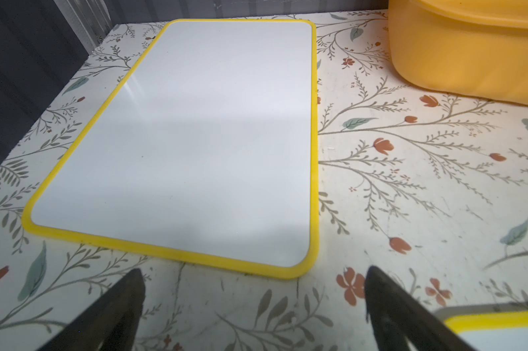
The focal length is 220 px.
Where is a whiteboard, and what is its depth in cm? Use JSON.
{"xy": [185, 172], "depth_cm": 17.6}
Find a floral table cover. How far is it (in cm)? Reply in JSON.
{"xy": [446, 178], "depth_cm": 16.0}
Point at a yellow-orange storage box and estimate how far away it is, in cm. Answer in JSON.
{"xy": [479, 25], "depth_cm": 15.3}
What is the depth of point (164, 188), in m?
0.170
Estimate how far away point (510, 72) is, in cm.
17.0
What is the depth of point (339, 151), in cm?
18.0
